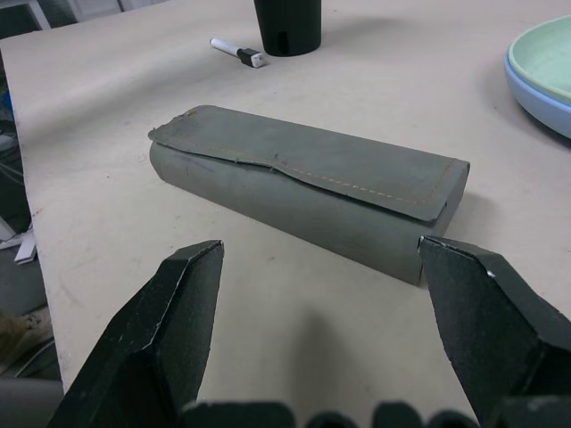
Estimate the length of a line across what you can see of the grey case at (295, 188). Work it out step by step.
True size ≈ 5.2 cm
Opposite edges: (279, 229), (319, 129)
Size in the image = √((319 − 279)² + (229 − 129)²) = 108 px
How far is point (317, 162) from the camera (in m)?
0.15
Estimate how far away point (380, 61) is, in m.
0.30
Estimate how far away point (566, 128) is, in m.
0.17
